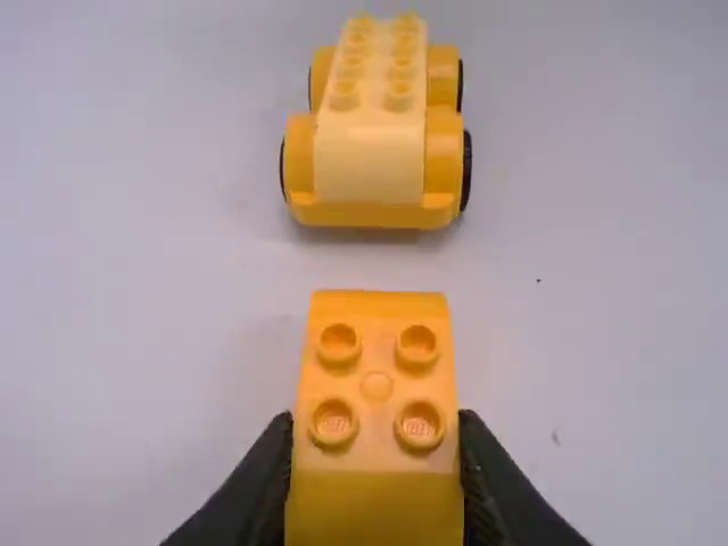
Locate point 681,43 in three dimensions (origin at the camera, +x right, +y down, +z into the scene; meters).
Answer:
(0.156, -0.119, 0.223)

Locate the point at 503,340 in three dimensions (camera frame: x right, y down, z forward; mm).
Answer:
(37, 18, 127)

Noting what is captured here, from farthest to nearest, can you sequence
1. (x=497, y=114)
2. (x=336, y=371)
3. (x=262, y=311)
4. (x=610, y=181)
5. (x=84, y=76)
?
(x=84, y=76) > (x=497, y=114) > (x=610, y=181) > (x=262, y=311) > (x=336, y=371)

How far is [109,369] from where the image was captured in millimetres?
127

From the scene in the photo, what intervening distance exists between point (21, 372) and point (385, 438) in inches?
4.43

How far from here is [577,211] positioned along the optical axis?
0.512ft

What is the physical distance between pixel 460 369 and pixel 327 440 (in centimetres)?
5.2

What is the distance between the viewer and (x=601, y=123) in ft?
0.611

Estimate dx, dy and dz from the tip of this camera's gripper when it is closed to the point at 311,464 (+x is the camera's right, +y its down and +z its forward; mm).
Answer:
(-12, 0, -13)

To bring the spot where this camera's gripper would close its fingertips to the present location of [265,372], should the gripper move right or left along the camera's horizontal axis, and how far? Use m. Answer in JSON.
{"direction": "left", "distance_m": 0.031}

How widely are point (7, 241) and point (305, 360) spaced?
5.45 inches

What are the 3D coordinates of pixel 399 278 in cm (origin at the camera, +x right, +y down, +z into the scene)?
(0.8, 0.0, 14.2)

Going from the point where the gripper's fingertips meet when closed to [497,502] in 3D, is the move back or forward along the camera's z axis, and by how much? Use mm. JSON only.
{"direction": "back", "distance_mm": 36}

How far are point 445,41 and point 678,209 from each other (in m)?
0.147

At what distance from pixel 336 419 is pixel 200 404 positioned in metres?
0.051

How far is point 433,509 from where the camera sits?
0.080m

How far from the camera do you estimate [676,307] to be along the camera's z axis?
0.131 m

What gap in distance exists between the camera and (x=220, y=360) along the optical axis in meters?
0.127

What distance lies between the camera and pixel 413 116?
12.7 cm

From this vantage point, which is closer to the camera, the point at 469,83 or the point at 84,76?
the point at 469,83

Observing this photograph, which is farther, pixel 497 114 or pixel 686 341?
pixel 497 114

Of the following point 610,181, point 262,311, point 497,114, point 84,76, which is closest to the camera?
point 262,311

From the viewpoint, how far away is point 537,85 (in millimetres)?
205

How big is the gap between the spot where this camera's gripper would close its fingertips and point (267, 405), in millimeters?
37

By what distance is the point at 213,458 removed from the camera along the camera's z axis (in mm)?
110

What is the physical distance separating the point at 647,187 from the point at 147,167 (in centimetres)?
19.5

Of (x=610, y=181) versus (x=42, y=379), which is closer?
(x=42, y=379)
